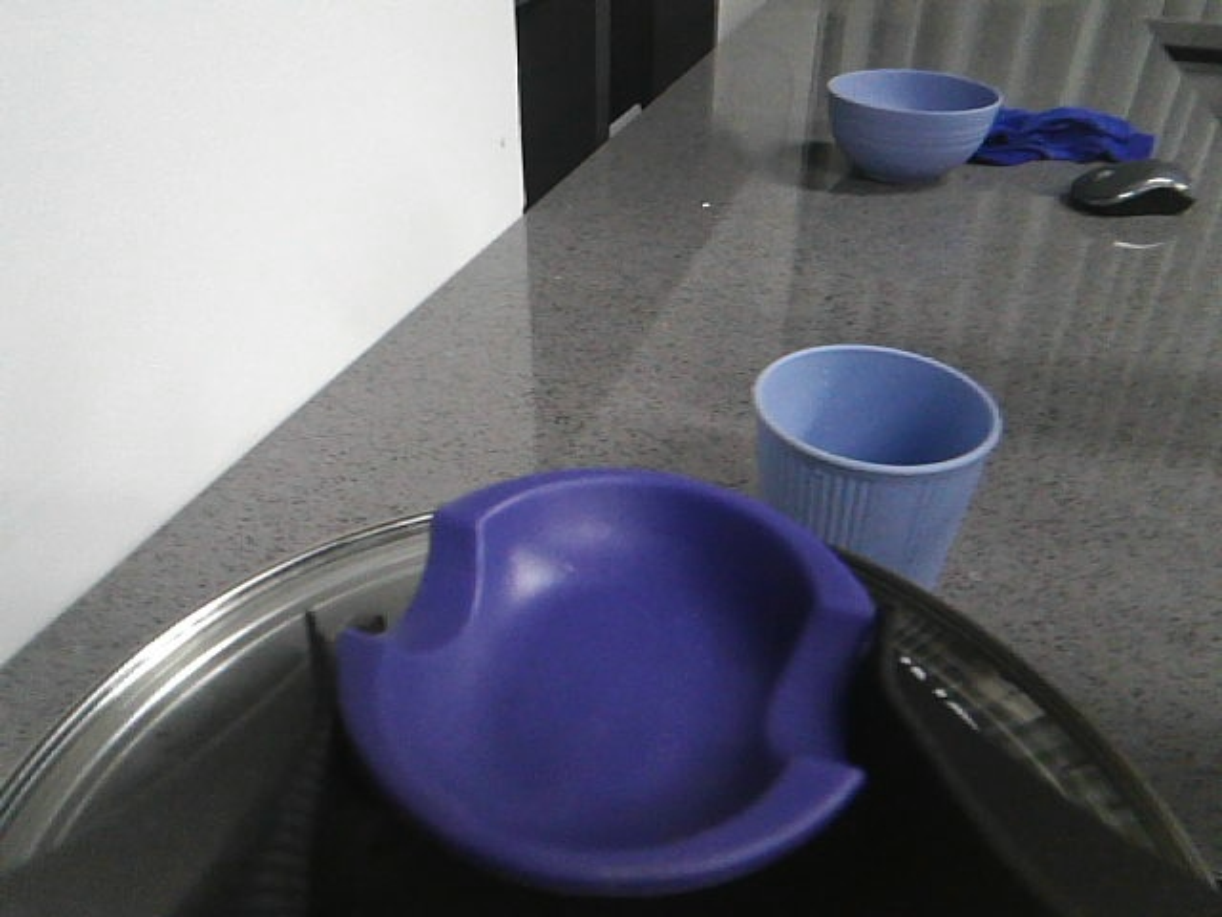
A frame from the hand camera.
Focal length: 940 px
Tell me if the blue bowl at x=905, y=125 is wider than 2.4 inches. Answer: yes
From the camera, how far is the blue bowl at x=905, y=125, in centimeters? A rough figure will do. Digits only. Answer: 71
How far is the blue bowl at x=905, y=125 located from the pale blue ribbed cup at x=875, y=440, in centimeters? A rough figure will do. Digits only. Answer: 43
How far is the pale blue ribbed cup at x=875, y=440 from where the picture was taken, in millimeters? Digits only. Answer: 356
